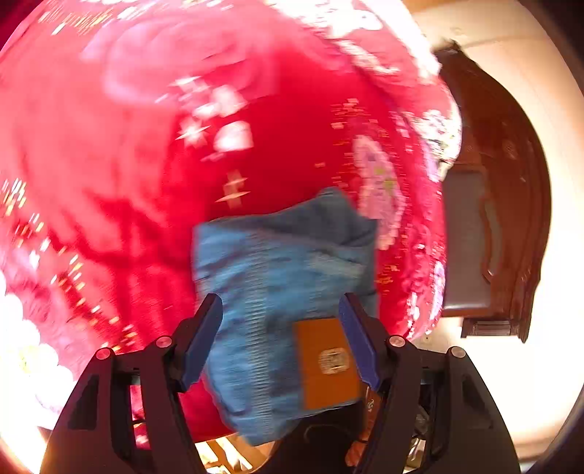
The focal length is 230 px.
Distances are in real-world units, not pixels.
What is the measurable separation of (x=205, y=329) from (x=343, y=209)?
243 millimetres

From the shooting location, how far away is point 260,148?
0.252m

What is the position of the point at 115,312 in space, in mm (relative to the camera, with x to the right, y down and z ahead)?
(-138, 63, 144)

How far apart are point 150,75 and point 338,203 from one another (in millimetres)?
282

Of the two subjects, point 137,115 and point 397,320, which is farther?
point 397,320

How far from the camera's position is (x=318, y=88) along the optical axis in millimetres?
339

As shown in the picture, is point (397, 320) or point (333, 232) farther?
point (397, 320)

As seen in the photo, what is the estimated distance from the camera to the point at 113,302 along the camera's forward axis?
0.474 ft

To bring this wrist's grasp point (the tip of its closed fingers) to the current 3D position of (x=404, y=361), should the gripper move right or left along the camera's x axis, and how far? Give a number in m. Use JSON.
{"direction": "right", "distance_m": 0.044}

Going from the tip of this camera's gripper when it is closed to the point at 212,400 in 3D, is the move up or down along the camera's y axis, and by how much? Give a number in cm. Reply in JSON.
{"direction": "down", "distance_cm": 13.4}

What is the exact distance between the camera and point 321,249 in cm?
23.9

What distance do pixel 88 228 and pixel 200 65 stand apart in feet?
0.729

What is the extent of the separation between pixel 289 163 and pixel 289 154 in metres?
0.013

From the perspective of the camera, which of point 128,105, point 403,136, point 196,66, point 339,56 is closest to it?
point 128,105

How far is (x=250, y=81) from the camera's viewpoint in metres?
0.247

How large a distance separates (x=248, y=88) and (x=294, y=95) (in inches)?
3.31

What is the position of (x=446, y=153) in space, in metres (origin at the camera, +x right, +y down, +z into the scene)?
(0.740, -0.375, 0.750)

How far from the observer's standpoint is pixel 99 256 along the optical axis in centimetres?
14.1

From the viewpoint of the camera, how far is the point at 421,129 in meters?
0.649

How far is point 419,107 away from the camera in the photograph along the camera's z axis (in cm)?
52.3

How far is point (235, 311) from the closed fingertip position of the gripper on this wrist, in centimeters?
6.9

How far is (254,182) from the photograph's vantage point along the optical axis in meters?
0.244

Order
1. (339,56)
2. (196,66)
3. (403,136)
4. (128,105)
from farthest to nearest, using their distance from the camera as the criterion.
1. (403,136)
2. (339,56)
3. (196,66)
4. (128,105)

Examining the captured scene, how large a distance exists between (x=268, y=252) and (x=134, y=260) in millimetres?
119

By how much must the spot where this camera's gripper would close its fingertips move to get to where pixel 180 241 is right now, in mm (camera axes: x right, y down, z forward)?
(-90, -32, 59)

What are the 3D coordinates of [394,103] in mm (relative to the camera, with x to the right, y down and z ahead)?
(368, -434, 565)
